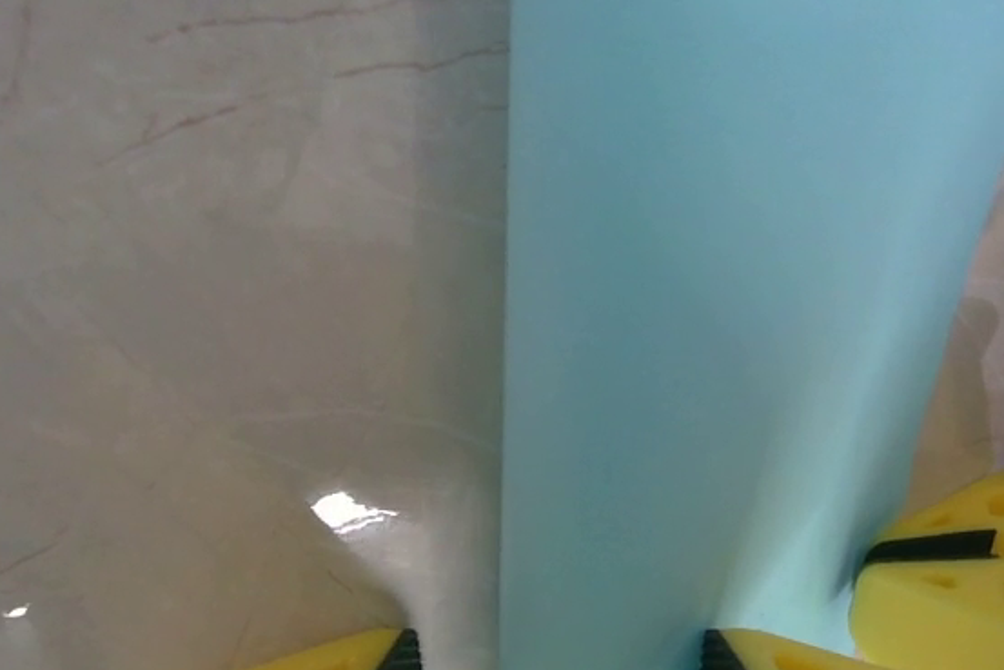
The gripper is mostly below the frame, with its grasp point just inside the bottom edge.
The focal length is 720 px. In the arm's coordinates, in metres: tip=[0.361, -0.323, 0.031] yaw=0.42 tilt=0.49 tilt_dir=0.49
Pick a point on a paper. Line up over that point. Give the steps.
Paper: at (747, 322)
Going straight down, the gripper lands at: (532, 626)
Gap right in the image ≈ 0.030 m
Gap up in the image ≈ 0.040 m
Image right, in the arm's axes = (cos(yaw), sin(yaw)) = (cos(0.42), sin(0.42)) = (0.913, 0.408)
Image up, in the arm's axes = (-sin(yaw), cos(yaw)) = (-0.408, 0.913)
Move = gap right * image right + gap up * image up = 0.030 * (0.913, 0.408) + 0.040 * (-0.408, 0.913) = (0.011, 0.049) m
Target = tip + move = (0.361, -0.323) + (0.011, 0.049) = (0.372, -0.274) m
Length of the move = sqrt(0.011^2 + 0.049^2) = 0.050 m
Lined up before moving (within 0.02 m)? 0.050 >= 0.02, so no
